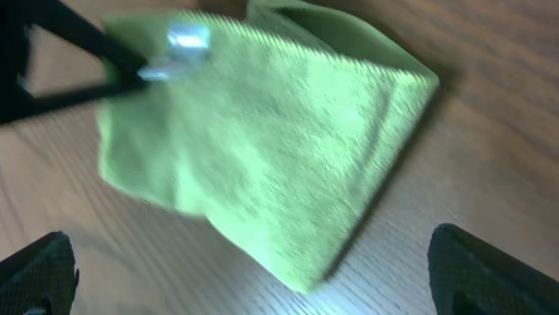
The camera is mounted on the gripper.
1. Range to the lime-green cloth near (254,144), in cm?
21.5
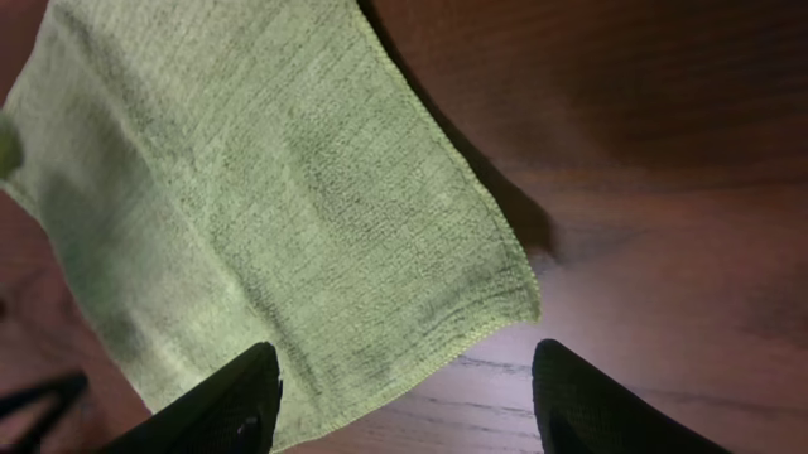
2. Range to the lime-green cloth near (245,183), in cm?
22.2
